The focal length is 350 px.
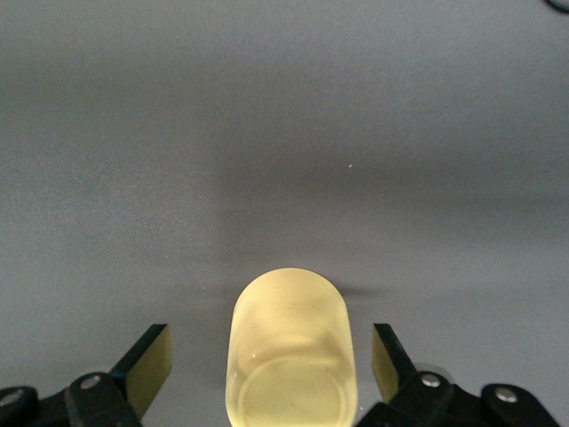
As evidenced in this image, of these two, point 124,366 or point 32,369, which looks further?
point 32,369

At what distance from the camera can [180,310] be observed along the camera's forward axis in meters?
0.223

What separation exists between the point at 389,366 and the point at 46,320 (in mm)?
220

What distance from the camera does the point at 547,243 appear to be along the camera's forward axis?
0.222m

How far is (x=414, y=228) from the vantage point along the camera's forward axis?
0.220 m

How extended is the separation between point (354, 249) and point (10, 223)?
22.0 centimetres

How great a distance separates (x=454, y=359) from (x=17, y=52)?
0.340m

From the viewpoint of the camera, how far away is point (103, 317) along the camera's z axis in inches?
8.79

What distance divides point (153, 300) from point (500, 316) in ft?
0.752

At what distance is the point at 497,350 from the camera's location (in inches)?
8.99

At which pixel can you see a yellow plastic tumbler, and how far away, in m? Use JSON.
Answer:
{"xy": [291, 349], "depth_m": 0.140}

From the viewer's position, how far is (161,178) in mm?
216

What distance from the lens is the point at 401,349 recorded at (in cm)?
12.5

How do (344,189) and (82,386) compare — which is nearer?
(82,386)

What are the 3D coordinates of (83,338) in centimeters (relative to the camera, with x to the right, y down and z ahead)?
(-13.4, 8.1, 22.4)

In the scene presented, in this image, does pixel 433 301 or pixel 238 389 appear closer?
pixel 238 389

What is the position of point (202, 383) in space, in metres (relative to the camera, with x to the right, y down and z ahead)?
(-0.056, 0.113, 0.228)

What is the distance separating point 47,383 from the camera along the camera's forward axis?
227 mm
